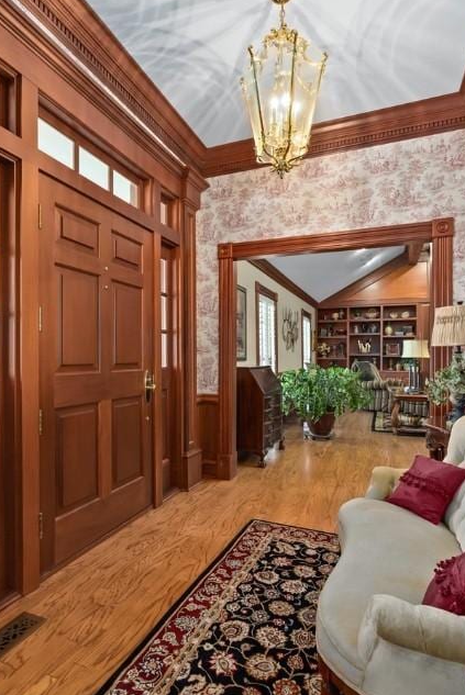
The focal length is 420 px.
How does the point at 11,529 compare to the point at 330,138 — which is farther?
the point at 330,138

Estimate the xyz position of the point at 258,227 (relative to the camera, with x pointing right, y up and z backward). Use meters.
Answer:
(0.25, 1.14, -3.99)

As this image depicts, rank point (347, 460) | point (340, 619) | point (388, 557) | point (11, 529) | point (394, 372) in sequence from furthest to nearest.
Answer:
point (394, 372) > point (347, 460) > point (11, 529) > point (388, 557) > point (340, 619)

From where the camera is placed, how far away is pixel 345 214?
369 cm

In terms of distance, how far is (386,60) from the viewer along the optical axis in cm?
283

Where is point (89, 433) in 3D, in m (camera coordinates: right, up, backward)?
(-0.92, -0.55, -2.64)

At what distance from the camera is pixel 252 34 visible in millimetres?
2540

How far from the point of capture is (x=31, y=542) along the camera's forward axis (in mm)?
2132

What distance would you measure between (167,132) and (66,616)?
3.35 metres

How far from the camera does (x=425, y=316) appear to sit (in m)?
7.80

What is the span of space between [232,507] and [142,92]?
10.5 ft

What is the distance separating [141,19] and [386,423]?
6642mm

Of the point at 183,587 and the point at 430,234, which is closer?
the point at 183,587

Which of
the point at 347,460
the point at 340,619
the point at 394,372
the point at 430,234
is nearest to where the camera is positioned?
the point at 340,619

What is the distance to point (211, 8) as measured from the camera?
7.64 feet

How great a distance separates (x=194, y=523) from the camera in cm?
305

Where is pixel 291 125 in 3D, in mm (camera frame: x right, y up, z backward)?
(299, 1129, -2132)

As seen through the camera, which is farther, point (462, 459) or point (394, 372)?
point (394, 372)

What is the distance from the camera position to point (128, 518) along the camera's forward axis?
9.89ft

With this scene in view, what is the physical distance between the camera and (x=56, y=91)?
2.33 metres

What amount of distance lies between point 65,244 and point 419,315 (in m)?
7.78

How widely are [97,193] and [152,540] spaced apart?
231cm

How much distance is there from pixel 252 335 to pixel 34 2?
4.60 m
